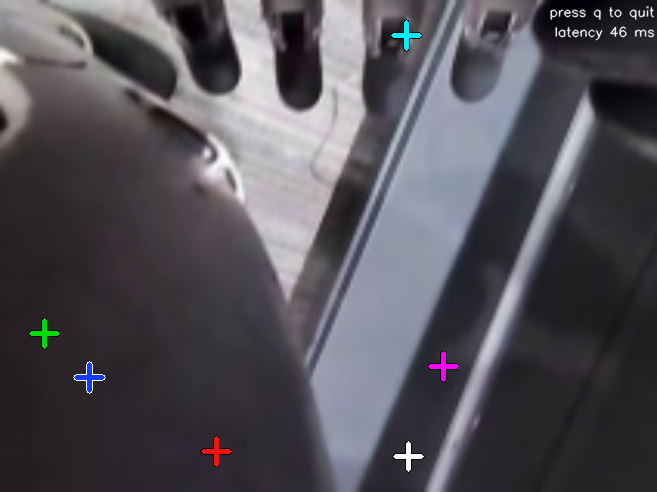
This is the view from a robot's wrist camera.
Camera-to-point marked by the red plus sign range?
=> 7.6 centimeters from the camera.
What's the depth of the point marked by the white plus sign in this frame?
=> 59.9 centimeters or so.
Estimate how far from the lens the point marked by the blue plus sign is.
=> Estimated at 7.2 centimeters.
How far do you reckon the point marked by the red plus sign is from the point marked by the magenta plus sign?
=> Best guess: 52.8 centimeters.
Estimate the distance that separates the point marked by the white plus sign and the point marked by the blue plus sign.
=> I get 57.6 centimeters.
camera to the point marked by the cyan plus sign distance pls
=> I'd estimate 13.8 centimeters.
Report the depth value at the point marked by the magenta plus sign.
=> That's 57.9 centimeters.
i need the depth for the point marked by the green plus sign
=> The camera is 7.2 centimeters from the point marked by the green plus sign.
